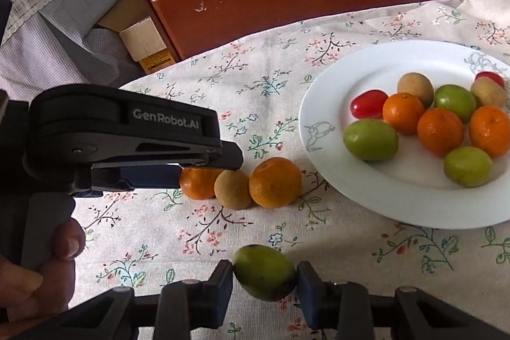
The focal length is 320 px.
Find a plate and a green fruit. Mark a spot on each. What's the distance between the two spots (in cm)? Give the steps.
Plate: at (409, 189), depth ≈ 17.5 cm
Green fruit: at (263, 271), depth ≈ 13.3 cm
Offset across the image ≈ 9.5 cm
Depth offset = 17.5 - 13.3 = 4.2 cm
Distance = √(offset across the image² + depth offset²) = √(9.5² + 4.2²) = 10.4 cm
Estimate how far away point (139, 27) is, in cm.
48.6
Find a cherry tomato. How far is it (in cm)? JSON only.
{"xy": [491, 75], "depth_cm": 19.0}
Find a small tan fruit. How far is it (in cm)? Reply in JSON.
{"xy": [232, 194], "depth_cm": 20.7}
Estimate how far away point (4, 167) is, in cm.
8.9
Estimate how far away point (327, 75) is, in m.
0.259
